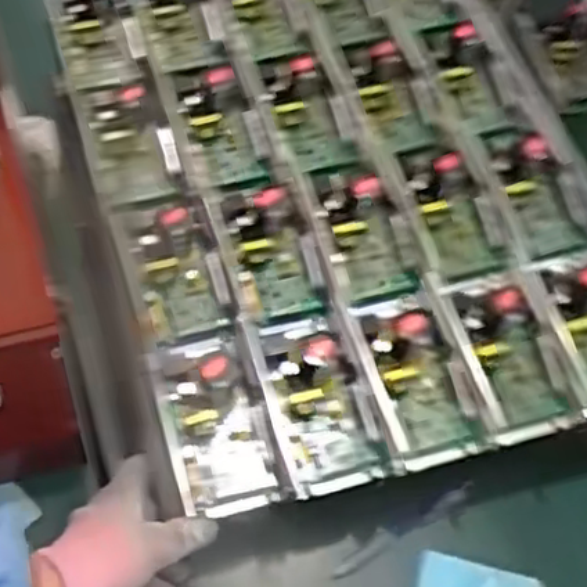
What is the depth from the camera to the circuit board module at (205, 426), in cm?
66.7
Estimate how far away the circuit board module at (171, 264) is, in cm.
72.9
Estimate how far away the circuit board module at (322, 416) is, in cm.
68.0
